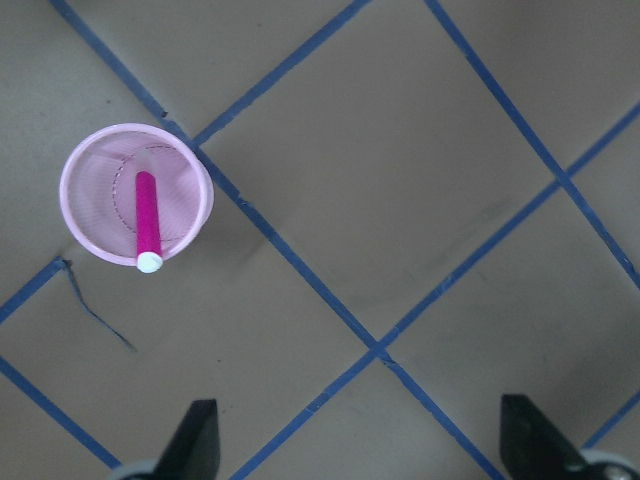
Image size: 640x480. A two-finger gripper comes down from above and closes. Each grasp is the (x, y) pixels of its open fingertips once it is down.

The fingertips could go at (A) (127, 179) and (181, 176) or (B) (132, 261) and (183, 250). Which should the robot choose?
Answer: B

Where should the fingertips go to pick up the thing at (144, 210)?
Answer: [[127, 184], [176, 292]]

